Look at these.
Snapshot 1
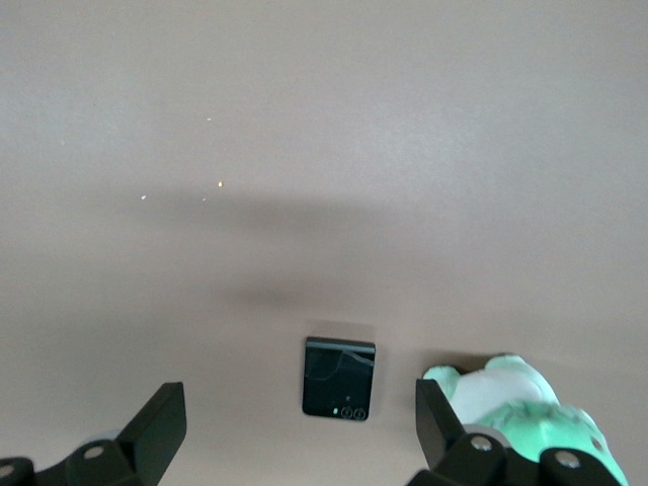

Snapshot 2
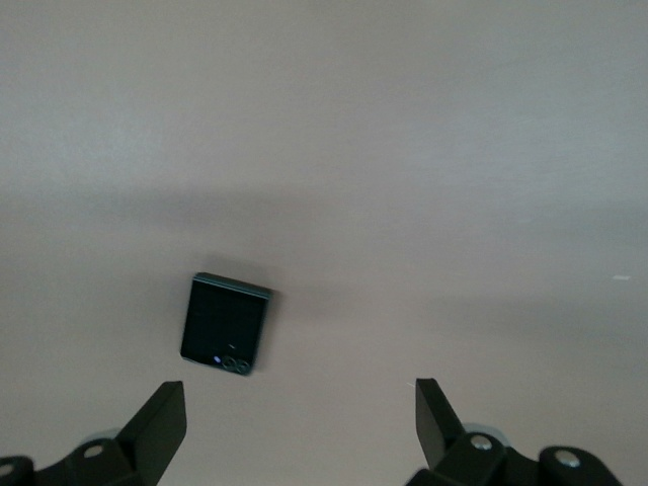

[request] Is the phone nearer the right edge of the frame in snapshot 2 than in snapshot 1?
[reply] No
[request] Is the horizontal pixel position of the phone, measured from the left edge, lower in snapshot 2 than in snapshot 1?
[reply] Yes
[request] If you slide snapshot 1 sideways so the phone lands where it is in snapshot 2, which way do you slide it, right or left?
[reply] Left
